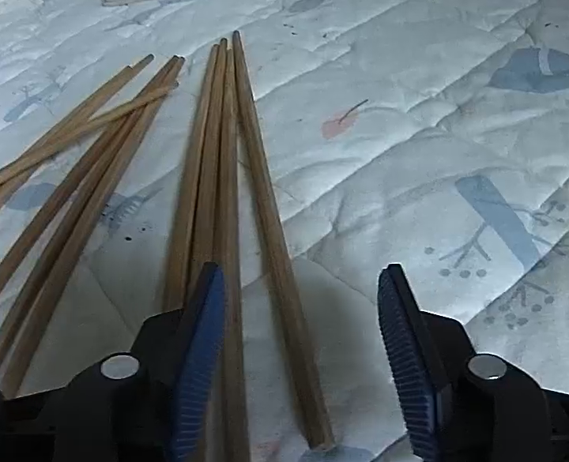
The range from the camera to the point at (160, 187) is 0.208 m.
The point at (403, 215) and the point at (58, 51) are 0.313 m apart.
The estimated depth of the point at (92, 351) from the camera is 0.164 m.
